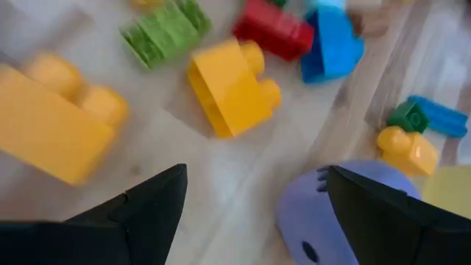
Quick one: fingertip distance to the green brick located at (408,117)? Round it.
23 cm
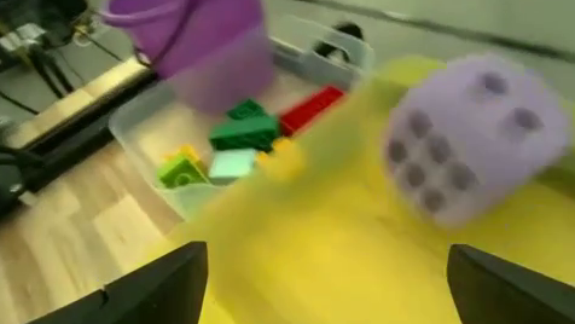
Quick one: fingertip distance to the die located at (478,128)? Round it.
14 cm
